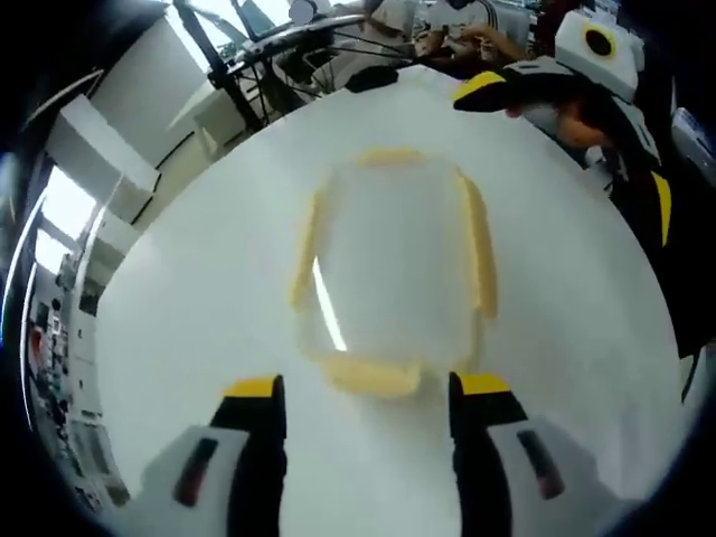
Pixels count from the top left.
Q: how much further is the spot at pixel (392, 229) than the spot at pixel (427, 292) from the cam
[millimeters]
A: about 41 millimeters
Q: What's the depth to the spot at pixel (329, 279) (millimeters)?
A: about 232 millimeters
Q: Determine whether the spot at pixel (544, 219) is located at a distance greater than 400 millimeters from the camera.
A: no
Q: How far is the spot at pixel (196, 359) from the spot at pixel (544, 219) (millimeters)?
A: about 450 millimeters
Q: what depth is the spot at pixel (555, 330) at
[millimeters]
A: about 141 millimeters
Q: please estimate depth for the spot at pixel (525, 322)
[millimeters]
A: about 155 millimeters
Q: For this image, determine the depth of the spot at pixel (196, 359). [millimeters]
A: about 244 millimeters
